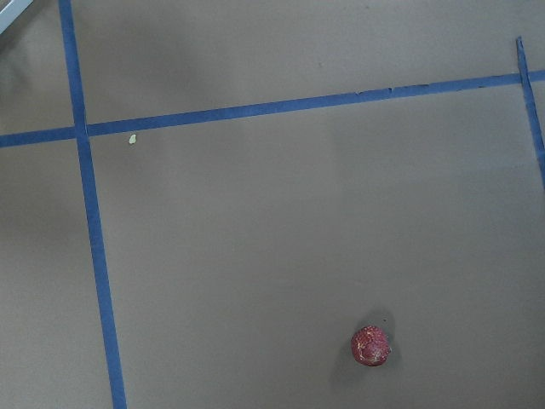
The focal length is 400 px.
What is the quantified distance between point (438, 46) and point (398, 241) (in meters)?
0.183

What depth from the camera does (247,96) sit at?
33.6 cm

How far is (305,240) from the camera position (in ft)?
1.094

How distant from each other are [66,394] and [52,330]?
50mm

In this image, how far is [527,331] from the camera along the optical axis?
0.352m

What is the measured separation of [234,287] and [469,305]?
0.206 m

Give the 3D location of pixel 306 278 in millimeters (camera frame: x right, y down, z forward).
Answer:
(28, 60, 331)

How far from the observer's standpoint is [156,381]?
0.311 meters

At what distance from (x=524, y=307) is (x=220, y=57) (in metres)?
0.346

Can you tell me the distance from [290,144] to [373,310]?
158 mm

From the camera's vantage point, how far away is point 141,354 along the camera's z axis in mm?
311

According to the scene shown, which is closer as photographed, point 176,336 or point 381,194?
point 176,336

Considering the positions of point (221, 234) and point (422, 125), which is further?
point (422, 125)

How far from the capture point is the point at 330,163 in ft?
1.119

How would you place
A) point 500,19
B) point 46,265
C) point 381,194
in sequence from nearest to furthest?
point 46,265
point 381,194
point 500,19

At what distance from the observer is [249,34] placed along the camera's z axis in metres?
0.340

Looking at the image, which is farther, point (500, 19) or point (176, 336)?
point (500, 19)

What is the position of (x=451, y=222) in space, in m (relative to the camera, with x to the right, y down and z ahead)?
(0.158, 0.014, 0.351)

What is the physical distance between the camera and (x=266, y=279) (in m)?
0.327

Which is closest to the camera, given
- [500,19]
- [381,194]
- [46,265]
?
[46,265]

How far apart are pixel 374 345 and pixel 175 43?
29.2cm

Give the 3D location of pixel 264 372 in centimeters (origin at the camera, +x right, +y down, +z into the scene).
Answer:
(-0.7, 13.5, 32.1)

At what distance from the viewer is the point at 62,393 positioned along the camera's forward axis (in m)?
0.301
